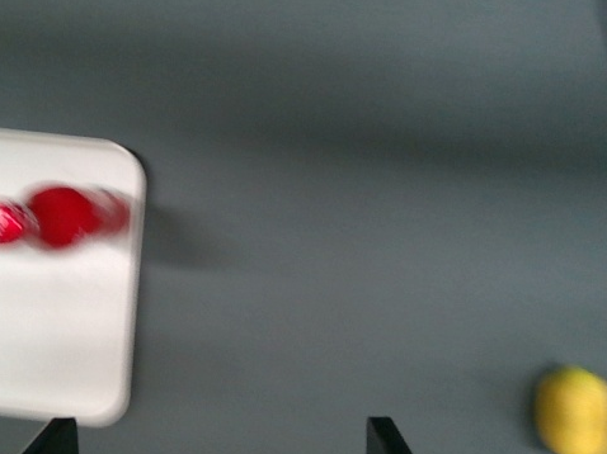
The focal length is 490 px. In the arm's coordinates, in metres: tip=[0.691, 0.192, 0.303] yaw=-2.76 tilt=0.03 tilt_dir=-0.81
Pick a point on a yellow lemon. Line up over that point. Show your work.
Yellow lemon: pixel (580, 415)
Going straight down, the gripper lands at: (242, 283)
Offset right in the image ≈ 0.292 m
Offset up in the image ≈ -0.115 m
Image right, in the arm's axes = (cos(yaw), sin(yaw)) = (cos(-2.76), sin(-2.76)) = (-0.928, -0.372)
Image up, in the arm's axes = (-sin(yaw), cos(yaw)) = (0.372, -0.928)
Move = offset right · image right + offset up · image up = 0.292 · (-0.928, -0.372) + (-0.115) · (0.372, -0.928) = (-0.314, -0.002) m
New position = tip + move = (0.691, 0.192) + (-0.314, -0.002) = (0.377, 0.190) m
Length of the move = √((-0.314)² + (-0.002)²) = 0.314 m
Lined up to begin with (within 0.02 m)? 0.314 ≥ 0.02, so no
